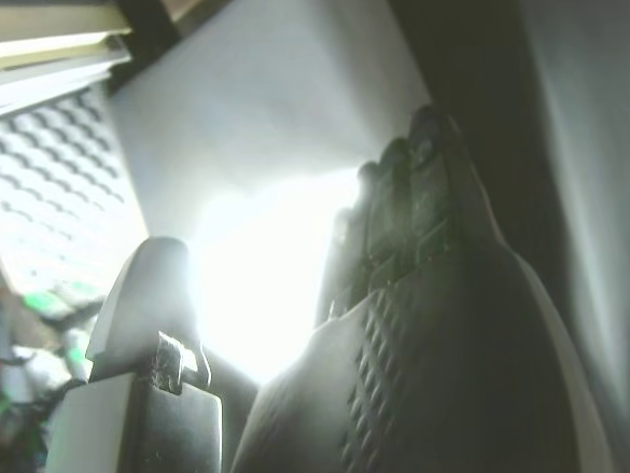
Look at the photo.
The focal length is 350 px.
Along the camera's viewing axis, point (163, 176) is 0.461 m out.
The distance between the lens and point (309, 67) is 0.340 m.
Between point (290, 10) and point (190, 42), the nearer to the camera turns out to be point (290, 10).
The image puts point (211, 120) at a depth of 0.403 m.
Judging by eye, point (321, 26) is 0.319 m from the camera.
From the lens, point (332, 86) is about 0.342 m away.
Point (321, 26) and point (309, 67) sit about 0.035 m from each other.
